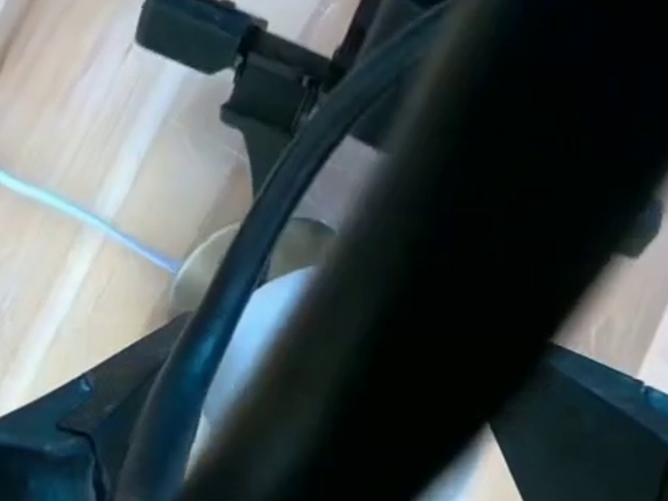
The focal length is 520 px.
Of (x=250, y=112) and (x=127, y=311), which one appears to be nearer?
(x=250, y=112)

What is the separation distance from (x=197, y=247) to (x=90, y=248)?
4.9 cm

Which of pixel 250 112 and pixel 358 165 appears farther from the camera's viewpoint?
pixel 358 165

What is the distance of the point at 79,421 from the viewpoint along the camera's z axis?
2.35 inches

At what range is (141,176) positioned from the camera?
234 mm

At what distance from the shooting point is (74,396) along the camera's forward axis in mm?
66

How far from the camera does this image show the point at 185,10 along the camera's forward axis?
161 mm

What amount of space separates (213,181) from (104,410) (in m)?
0.19

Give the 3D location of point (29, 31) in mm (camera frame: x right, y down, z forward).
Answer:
(-141, -102, 225)

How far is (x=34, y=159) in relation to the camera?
22.4 centimetres

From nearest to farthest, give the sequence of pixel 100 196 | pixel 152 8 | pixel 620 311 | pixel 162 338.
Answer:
pixel 162 338
pixel 152 8
pixel 100 196
pixel 620 311

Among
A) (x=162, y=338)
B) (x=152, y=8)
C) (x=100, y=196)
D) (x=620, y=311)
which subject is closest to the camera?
(x=162, y=338)

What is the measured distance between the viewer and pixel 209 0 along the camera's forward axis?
0.17 meters

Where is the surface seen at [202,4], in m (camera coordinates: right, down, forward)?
(-0.043, -0.080, 0.164)

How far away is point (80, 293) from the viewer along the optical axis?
0.23m

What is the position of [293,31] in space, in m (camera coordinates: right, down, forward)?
(-0.020, -0.108, 0.253)

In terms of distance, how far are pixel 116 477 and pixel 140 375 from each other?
0.047ft

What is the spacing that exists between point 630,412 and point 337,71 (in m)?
0.13

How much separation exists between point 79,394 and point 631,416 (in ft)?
0.23

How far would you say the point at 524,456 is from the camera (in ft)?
0.29

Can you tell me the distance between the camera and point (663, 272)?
28.9cm

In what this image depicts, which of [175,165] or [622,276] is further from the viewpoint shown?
[622,276]

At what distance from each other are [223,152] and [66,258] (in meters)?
0.09
